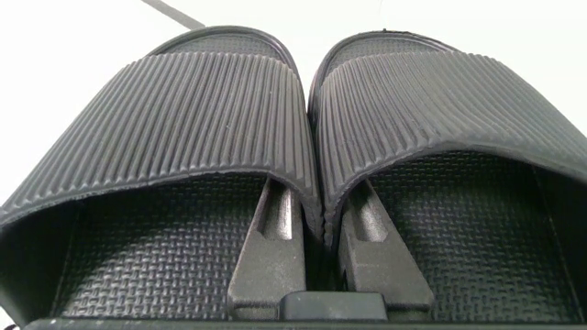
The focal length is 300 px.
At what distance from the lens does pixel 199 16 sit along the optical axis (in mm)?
362
